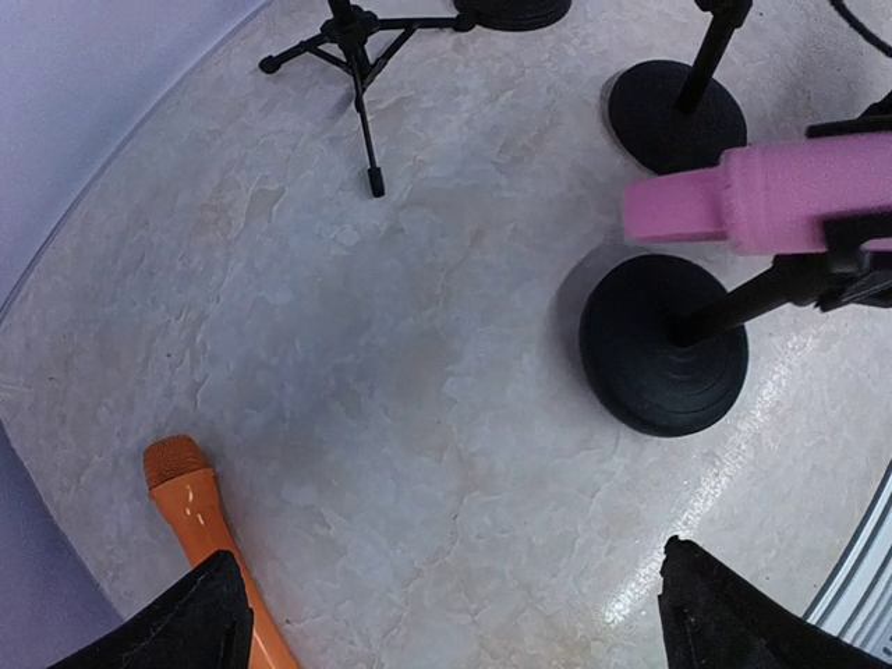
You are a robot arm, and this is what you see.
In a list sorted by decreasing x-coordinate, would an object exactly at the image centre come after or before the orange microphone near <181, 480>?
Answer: before
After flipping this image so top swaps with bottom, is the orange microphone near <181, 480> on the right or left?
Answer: left
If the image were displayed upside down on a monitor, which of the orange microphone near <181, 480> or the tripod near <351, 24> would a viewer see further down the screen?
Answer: the tripod
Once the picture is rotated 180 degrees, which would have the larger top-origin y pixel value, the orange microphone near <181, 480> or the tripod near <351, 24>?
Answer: the tripod
